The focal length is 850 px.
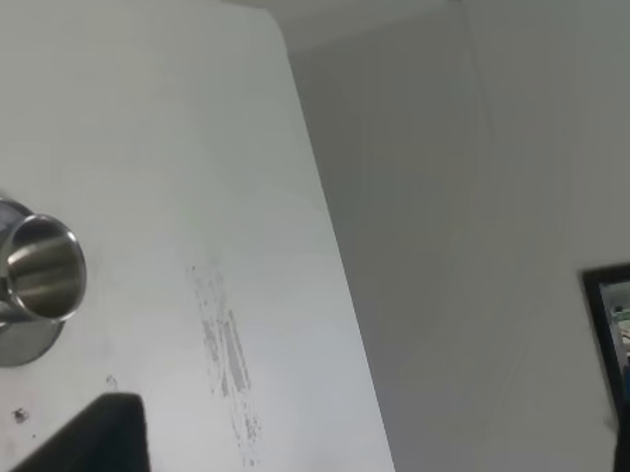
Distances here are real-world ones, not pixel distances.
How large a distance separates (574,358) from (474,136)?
0.412 meters

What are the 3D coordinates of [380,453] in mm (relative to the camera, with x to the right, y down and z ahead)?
(70, 231, 913)

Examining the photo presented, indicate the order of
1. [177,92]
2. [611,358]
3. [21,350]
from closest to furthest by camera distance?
[21,350] < [177,92] < [611,358]

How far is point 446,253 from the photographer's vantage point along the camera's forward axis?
1469mm

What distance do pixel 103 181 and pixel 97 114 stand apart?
0.158ft

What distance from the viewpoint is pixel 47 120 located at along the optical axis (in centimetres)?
54.8

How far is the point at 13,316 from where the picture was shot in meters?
0.459

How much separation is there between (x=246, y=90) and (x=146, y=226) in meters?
0.230

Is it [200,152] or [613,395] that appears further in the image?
[613,395]

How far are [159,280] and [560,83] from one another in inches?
37.37

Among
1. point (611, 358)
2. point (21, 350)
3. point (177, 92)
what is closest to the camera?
point (21, 350)

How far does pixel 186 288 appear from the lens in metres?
0.649

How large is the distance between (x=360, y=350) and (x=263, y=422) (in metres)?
0.232

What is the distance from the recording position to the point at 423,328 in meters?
1.500

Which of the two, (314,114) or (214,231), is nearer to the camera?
(214,231)

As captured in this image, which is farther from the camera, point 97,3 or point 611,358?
point 611,358

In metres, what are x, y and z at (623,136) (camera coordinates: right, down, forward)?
(0.498, -0.160, 1.353)

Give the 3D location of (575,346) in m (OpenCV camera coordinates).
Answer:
(0.440, 0.186, 1.427)

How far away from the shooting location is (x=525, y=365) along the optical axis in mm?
1456

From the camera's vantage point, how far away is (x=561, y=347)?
4.703 feet

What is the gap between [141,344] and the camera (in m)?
0.587

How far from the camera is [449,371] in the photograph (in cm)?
149.8

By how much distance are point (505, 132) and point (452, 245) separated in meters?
0.213
